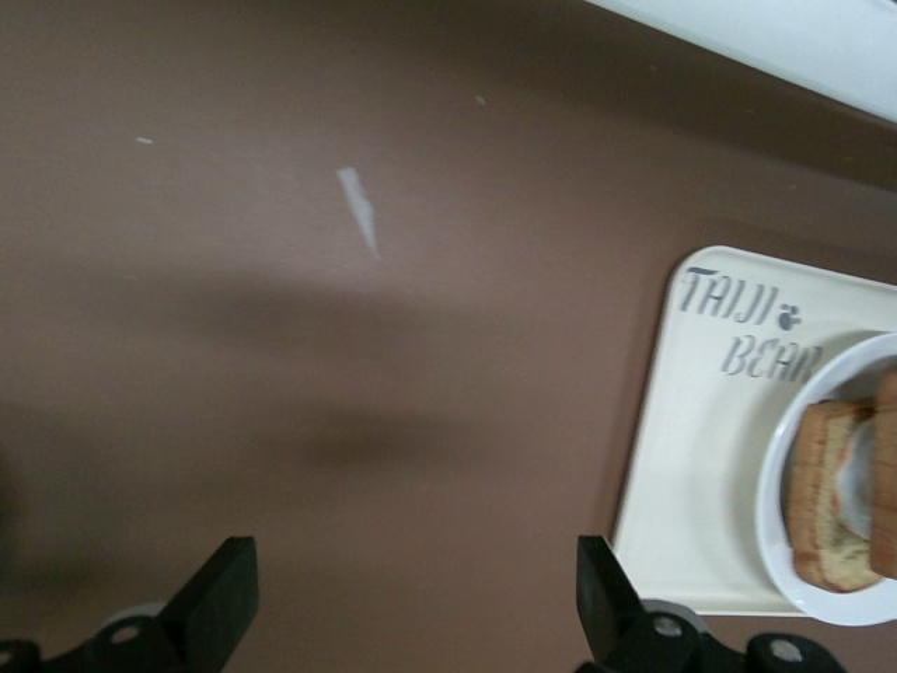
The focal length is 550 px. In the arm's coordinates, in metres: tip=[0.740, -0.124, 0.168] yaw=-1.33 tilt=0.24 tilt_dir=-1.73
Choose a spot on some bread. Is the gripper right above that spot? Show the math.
Bread: pixel (830, 553)
Where the gripper would land: (373, 397)
Offset right in the picture ≈ 0.318 m
Offset up in the picture ≈ -0.136 m
Picture right, in the arm's axes = (cos(yaw), sin(yaw)) = (cos(-1.33), sin(-1.33)) = (0.238, -0.971)
Picture up, in the arm's axes = (-sin(yaw), cos(yaw)) = (0.971, 0.238)
Move = offset right × picture right + offset up × picture up = 0.318 × (0.238, -0.971) + (-0.136) × (0.971, 0.238) = (-0.056, -0.341) m
Goal = tip + move = (0.740, -0.124) + (-0.056, -0.341) = (0.684, -0.465) m
Length of the move = √((-0.056)² + (-0.341)²) = 0.346 m
Lined up (within 0.02 m)? 0.346 ≥ 0.02, so no
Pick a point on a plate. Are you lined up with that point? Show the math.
Plate: pixel (848, 377)
Where the gripper would land: (373, 397)
Offset right in the picture ≈ 0.339 m
Offset up in the picture ≈ -0.011 m (as if seen from straight overhead; perspective puts the point's pixel above the landing spot)
Picture right, in the arm's axes = (cos(yaw), sin(yaw)) = (cos(-1.33), sin(-1.33)) = (0.238, -0.971)
Picture up, in the arm's axes = (-sin(yaw), cos(yaw)) = (0.971, 0.238)
Move = offset right × picture right + offset up × picture up = 0.339 × (0.238, -0.971) + (-0.011) × (0.971, 0.238) = (0.070, -0.332) m
Goal = tip + move = (0.740, -0.124) + (0.070, -0.332) = (0.810, -0.456) m
Length of the move = √(0.070² + (-0.332)²) = 0.339 m
Lined up (within 0.02 m)? 0.339 ≥ 0.02, so no
